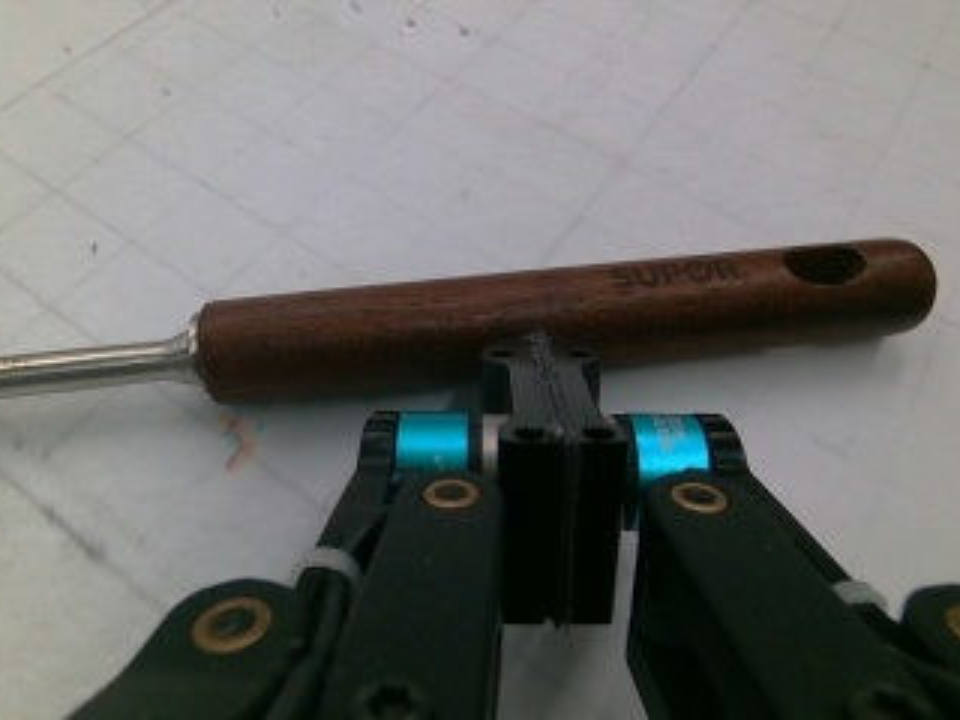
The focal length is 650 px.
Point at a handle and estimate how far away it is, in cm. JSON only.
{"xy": [385, 337], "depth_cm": 9.7}
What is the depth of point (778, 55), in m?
0.170
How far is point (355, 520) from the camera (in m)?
0.074
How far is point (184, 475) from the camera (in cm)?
10.9
